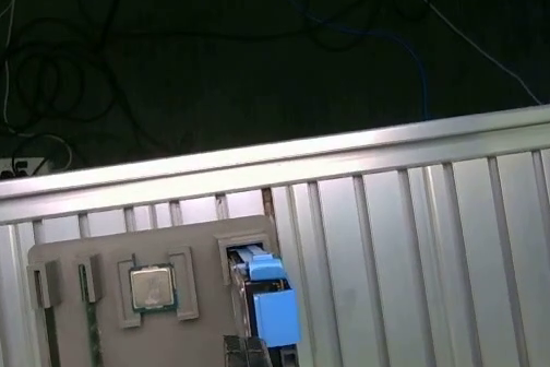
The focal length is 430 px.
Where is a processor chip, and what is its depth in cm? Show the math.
Pixel: (151, 282)
Endpoints: (150, 267), (154, 309)
Size in the image = sqrt((154 - 150)^2 + (309 - 267)^2) = 42 px
Actual size ≈ 3.4 cm
Depth = focal length * actual size / size in the image = 430 * 3.4 / 42 = 34.8 cm
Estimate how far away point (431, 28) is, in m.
1.216
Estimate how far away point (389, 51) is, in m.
1.213
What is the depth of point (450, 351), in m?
0.366
